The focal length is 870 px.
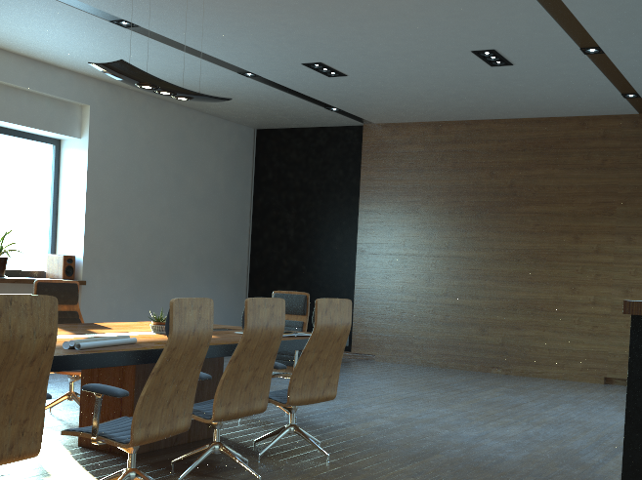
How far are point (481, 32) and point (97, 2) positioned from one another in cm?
363

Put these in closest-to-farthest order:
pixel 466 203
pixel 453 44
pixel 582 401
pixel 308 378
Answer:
pixel 308 378
pixel 453 44
pixel 582 401
pixel 466 203

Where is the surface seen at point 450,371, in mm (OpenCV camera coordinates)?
(1889, 1909, 12401)

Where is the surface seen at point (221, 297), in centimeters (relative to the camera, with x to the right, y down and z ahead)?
(-161, 94, 1421)

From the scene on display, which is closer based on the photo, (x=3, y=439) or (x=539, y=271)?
(x=3, y=439)

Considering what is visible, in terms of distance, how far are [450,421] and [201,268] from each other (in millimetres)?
6830

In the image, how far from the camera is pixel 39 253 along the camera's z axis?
11689 mm

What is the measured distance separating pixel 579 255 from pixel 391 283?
295 centimetres

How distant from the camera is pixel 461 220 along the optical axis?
42.0 feet

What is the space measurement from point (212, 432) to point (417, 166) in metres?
7.53

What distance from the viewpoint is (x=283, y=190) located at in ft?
47.8

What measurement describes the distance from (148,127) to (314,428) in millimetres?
6823

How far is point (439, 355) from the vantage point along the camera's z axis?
12.8 meters

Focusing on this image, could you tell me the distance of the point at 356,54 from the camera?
9.59 m

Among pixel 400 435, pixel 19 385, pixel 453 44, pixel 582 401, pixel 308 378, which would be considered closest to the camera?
pixel 19 385

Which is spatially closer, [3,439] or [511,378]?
[3,439]

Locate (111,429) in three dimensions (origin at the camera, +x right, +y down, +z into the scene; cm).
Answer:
(-107, 98, 447)

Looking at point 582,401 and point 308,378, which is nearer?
point 308,378

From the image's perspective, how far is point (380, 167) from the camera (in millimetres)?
13562

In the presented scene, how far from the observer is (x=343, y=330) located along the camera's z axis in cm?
598

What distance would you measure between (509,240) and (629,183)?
185 cm

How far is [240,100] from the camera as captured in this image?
41.3 ft

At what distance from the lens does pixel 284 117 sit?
13671 millimetres
